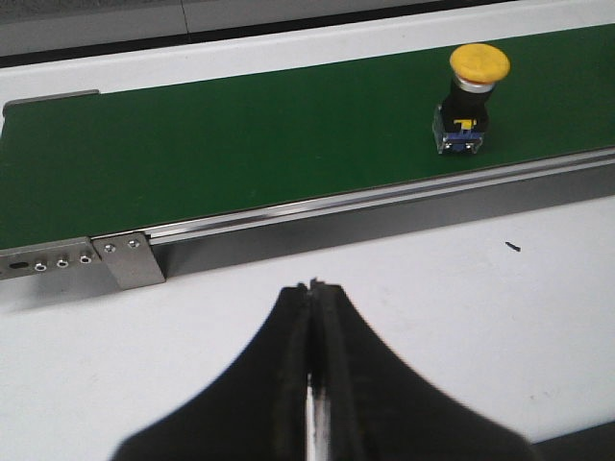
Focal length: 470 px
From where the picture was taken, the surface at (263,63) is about 543 millimeters away.
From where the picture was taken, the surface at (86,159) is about 359 millimeters away.
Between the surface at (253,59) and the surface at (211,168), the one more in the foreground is the surface at (211,168).
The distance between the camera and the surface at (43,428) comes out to 309 millimeters.
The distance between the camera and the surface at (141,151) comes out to 365 millimeters.
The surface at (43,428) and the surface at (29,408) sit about 19 millimeters from each other.
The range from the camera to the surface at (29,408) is 317 millimeters.
